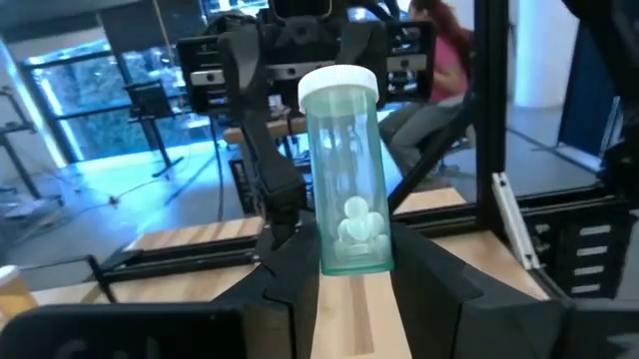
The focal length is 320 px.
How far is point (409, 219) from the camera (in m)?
0.609
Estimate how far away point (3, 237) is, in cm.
277.3
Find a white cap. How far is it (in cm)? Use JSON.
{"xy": [337, 75], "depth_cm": 10.2}
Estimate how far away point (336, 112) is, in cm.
10.3
